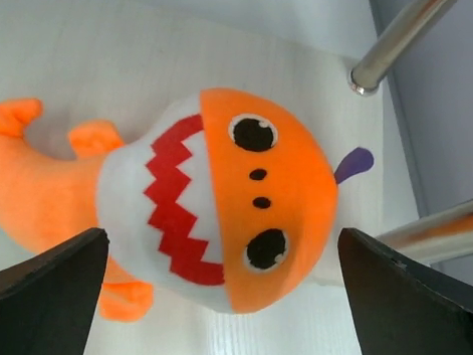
* **axial distance tip to the orange shark @ x=211, y=200:** 21 millimeters
* **the orange shark @ x=211, y=200 sideways correction:** 5 millimeters to the left
